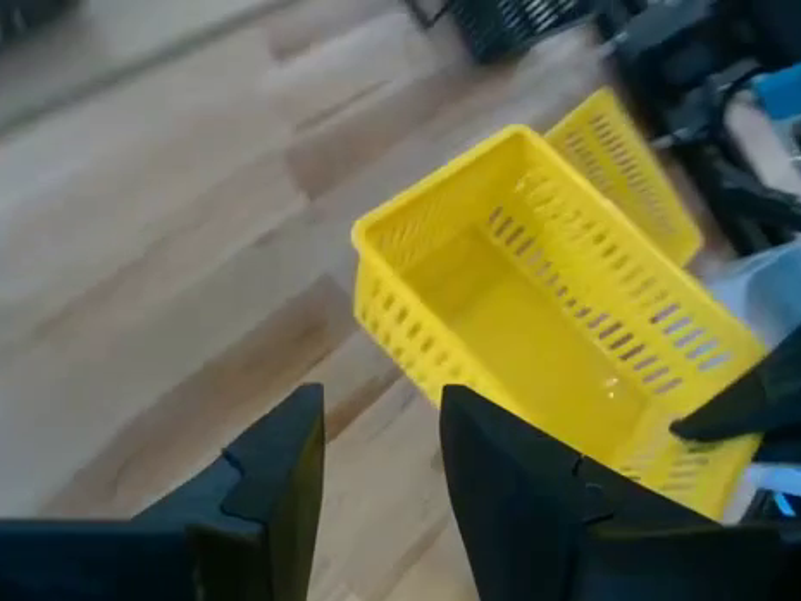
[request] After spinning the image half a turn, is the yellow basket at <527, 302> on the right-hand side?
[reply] no
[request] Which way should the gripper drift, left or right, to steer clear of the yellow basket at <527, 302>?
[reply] left
